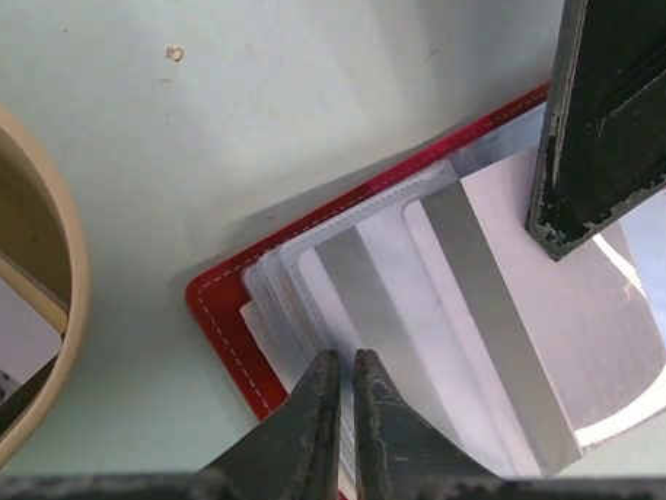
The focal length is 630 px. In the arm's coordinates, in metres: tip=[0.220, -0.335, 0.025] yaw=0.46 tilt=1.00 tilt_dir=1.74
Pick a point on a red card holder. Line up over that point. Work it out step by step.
Red card holder: pixel (219, 296)
Going straight down, the gripper lands at: (317, 361)
Error right in the picture ≈ -0.026 m
Error up in the picture ≈ 0.016 m
Picture right, in the arm's axes = (cos(yaw), sin(yaw)) = (cos(0.46), sin(0.46)) = (0.896, 0.444)
Picture up, in the arm's axes = (-sin(yaw), cos(yaw)) = (-0.444, 0.896)
Move = error right × picture right + error up × picture up = -0.026 × (0.896, 0.444) + 0.016 × (-0.444, 0.896) = (-0.030, 0.003) m
Target = tip + move = (0.220, -0.335) + (-0.030, 0.003) = (0.190, -0.332) m
Distance to move = √((-0.030)² + 0.003²) = 0.030 m
Already lined up (within 0.02 m)? 0.030 ≥ 0.02, so no
